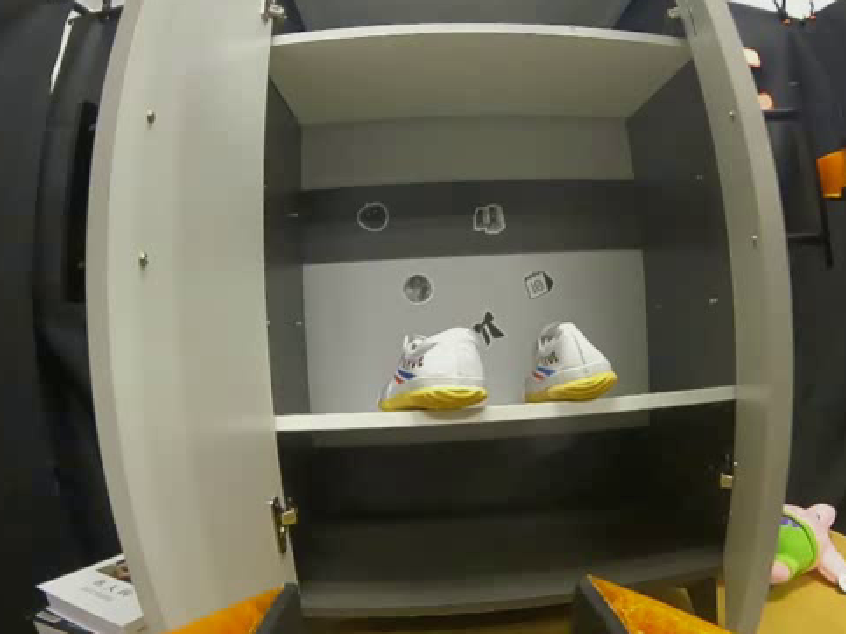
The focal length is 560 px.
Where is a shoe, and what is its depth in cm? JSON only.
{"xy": [440, 365], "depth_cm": 50.0}
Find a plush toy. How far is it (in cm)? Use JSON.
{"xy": [806, 549], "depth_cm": 54.2}
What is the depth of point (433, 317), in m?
0.730
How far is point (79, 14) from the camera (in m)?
0.834
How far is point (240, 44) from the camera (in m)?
0.409
